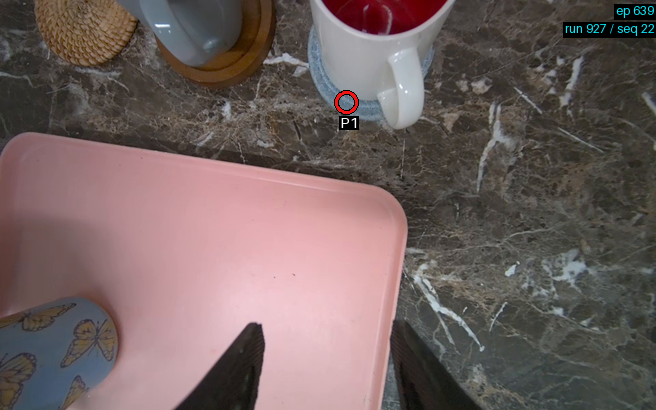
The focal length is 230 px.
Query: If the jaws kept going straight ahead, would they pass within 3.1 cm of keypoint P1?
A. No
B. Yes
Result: A.
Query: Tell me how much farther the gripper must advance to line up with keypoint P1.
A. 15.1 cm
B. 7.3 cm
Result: A.
